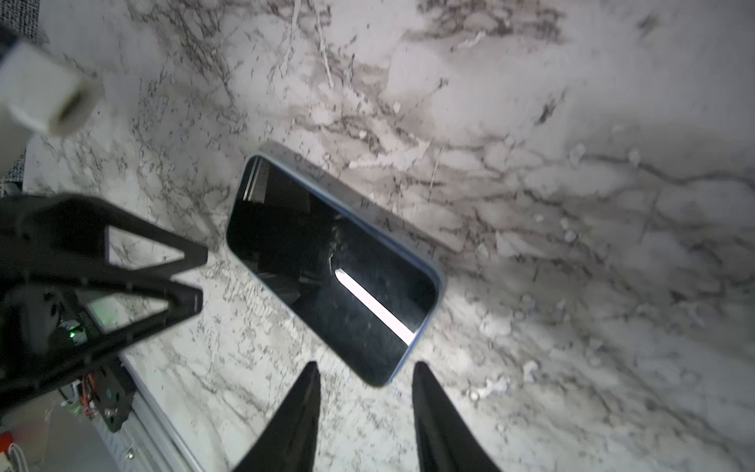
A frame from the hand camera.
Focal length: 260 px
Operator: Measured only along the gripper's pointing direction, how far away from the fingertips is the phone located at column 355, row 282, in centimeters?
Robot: 5.7
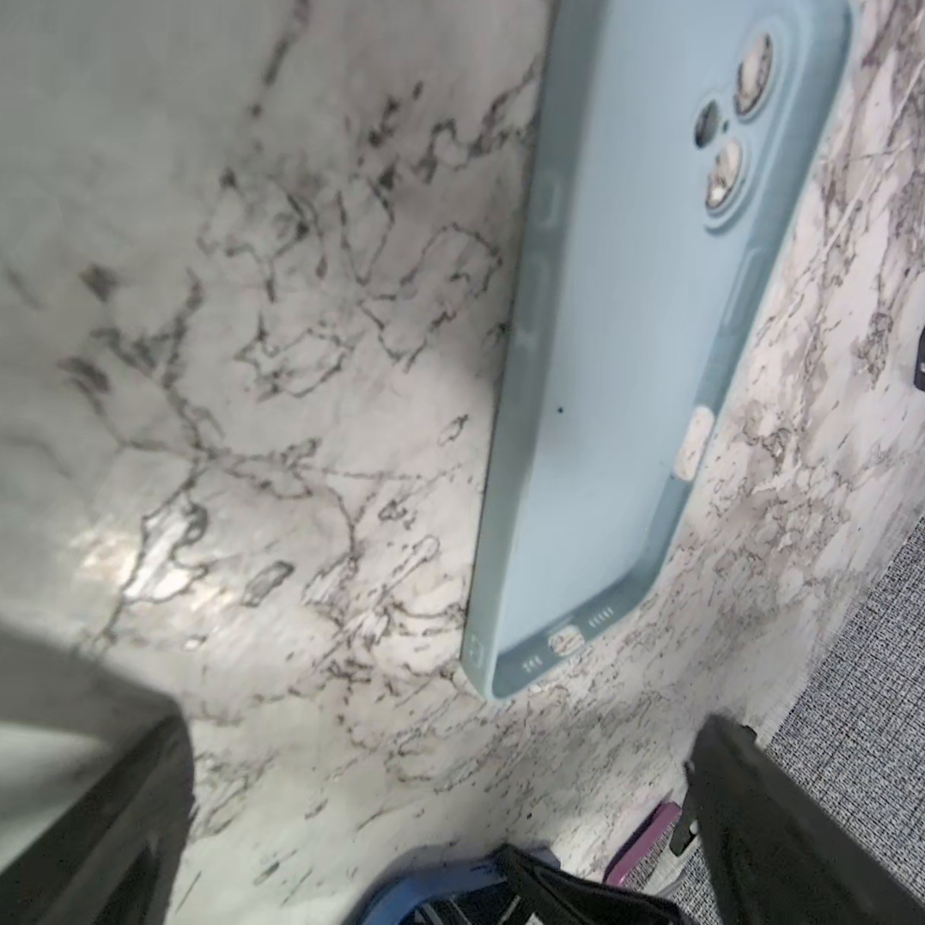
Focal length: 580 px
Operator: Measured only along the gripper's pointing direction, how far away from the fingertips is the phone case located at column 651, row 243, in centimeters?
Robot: 5.9
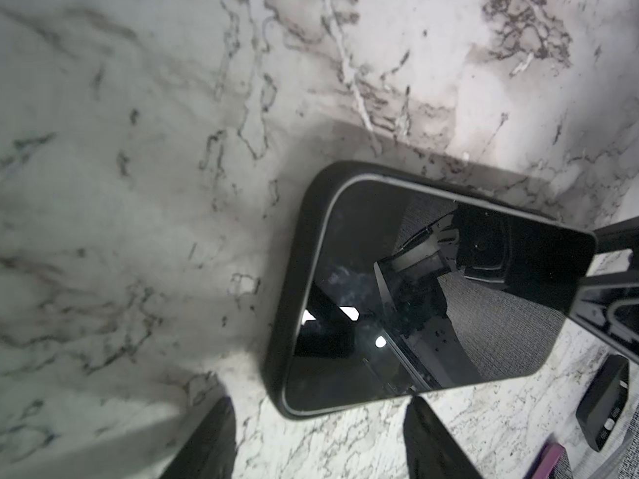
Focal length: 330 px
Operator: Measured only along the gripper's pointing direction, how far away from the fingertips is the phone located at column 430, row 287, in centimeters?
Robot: 3.0
